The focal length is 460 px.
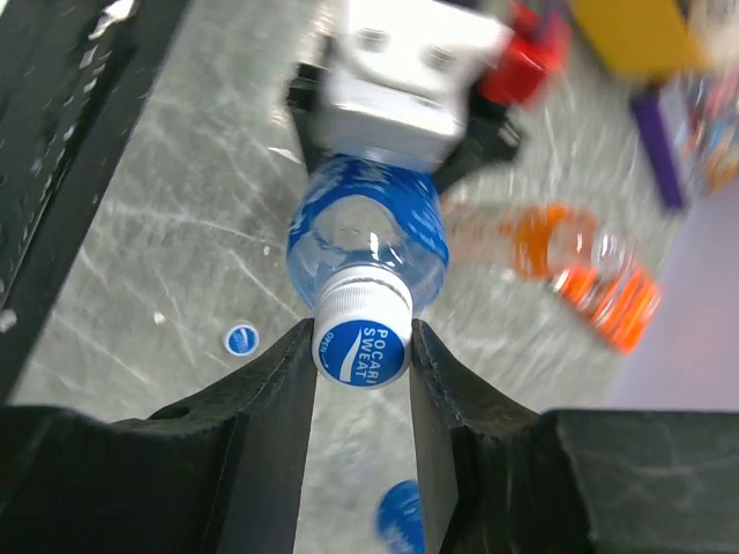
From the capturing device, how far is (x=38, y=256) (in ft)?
1.110

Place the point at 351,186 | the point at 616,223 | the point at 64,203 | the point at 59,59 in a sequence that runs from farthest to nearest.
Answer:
1. the point at 616,223
2. the point at 64,203
3. the point at 59,59
4. the point at 351,186

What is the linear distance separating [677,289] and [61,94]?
78.8 cm

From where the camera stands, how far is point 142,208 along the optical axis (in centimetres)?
36.0

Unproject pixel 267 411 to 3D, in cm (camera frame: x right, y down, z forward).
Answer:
(-2.0, 2.5, 8.3)

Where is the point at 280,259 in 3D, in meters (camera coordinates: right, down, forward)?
(-0.090, -0.014, 0.419)

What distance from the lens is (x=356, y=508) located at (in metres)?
0.515

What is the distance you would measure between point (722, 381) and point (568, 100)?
0.422 meters

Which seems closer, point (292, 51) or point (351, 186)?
point (351, 186)

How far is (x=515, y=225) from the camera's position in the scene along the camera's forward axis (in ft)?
1.142

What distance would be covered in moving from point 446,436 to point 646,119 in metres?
0.664

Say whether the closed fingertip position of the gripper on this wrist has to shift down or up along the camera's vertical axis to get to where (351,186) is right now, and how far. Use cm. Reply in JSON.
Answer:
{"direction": "up", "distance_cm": 5.2}

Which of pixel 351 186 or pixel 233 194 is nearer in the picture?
pixel 351 186

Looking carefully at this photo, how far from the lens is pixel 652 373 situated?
671 mm

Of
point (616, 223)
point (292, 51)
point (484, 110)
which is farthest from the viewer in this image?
point (616, 223)

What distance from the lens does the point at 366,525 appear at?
20.76 inches

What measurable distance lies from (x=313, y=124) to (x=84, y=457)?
0.572 ft

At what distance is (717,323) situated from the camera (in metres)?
0.625

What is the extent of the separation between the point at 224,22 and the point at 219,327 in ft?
0.834

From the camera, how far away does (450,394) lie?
8.5 cm

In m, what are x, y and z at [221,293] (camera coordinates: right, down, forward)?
(-0.139, 0.017, 0.401)

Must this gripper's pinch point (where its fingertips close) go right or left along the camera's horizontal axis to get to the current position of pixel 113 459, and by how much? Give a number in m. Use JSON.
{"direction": "left", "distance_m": 0.020}

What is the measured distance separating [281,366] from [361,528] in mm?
505

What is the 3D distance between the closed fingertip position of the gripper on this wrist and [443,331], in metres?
0.385

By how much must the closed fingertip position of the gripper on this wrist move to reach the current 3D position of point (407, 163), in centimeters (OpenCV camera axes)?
(1.5, -5.4, -0.2)

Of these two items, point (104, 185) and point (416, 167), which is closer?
point (416, 167)

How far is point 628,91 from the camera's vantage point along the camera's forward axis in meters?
0.585
